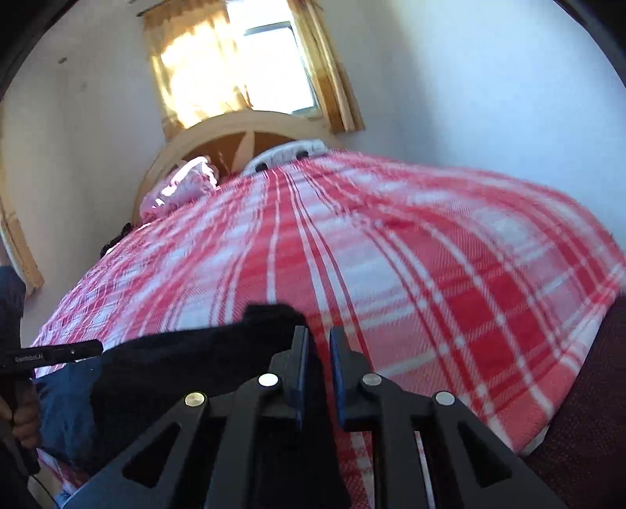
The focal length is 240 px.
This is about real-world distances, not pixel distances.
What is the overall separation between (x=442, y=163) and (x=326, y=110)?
3.072ft

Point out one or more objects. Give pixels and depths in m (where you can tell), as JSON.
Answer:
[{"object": "black pants", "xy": [188, 364], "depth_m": 0.147}, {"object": "curtained window", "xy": [243, 66]}, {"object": "wooden headboard", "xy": [235, 129], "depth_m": 1.492}]

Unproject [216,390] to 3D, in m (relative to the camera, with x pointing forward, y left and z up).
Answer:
(0.130, 0.063, -0.077)

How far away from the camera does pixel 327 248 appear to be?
252 mm

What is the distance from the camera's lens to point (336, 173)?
0.775 metres

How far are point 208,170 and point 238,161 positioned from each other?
353 millimetres

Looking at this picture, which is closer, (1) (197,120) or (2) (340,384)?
(2) (340,384)

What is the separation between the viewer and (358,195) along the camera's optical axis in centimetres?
48.7

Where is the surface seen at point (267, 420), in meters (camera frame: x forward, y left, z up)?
(0.065, 0.015, -0.048)

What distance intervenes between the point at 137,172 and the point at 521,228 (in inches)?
88.20

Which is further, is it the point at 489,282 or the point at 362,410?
the point at 489,282

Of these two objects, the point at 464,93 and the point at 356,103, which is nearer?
the point at 464,93

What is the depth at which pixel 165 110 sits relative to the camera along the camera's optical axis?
1282 millimetres

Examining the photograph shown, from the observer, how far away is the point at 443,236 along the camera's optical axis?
0.209 m

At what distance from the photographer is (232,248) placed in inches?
14.74

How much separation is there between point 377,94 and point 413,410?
2100 millimetres

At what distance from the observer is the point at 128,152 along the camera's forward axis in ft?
4.449

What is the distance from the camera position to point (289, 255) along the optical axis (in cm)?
26.4
